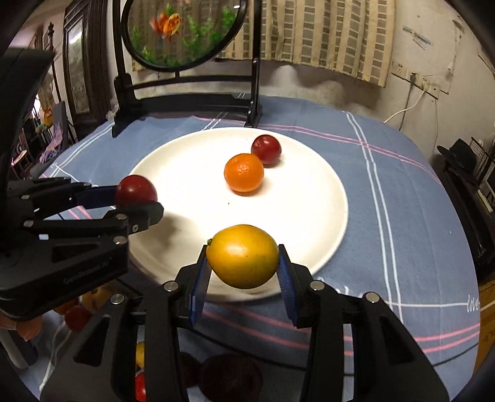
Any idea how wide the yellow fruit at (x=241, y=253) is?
~36 mm
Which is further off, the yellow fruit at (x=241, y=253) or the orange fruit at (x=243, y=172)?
the orange fruit
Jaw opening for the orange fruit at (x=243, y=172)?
~43 mm
